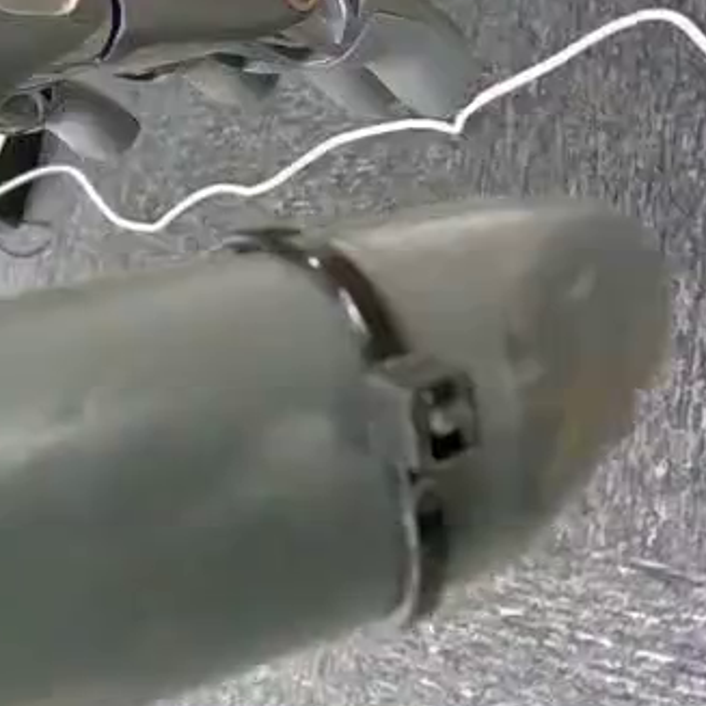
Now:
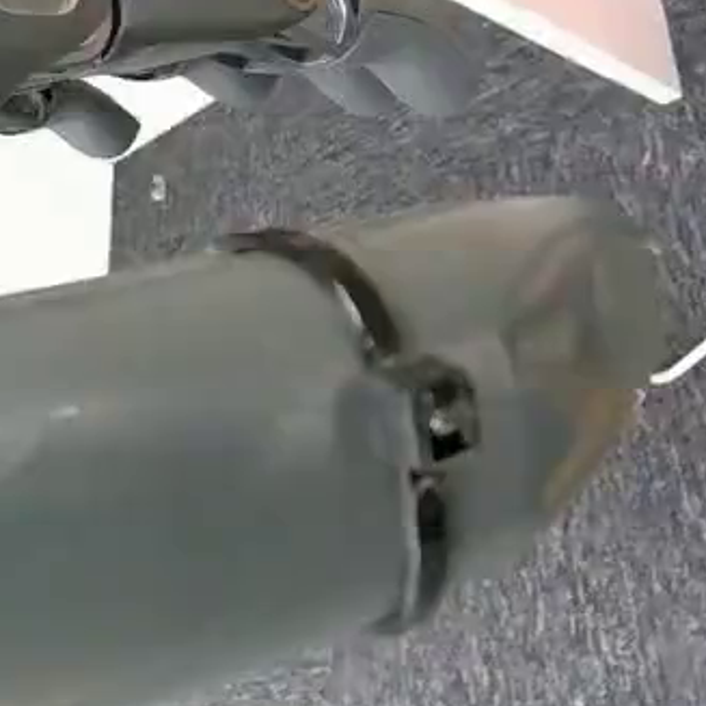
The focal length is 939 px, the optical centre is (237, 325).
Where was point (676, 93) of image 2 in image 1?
out of view
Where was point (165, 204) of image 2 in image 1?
out of view
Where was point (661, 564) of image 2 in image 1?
out of view
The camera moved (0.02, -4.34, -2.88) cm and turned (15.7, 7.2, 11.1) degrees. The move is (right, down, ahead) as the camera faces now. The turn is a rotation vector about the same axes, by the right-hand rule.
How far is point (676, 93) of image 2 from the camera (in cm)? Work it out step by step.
Match in image 1: out of view, so can't triangulate
Depth by eye ≈ 71.8 cm
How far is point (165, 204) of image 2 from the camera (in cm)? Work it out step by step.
Match in image 1: out of view, so can't triangulate
Depth by eye ≈ 119.7 cm
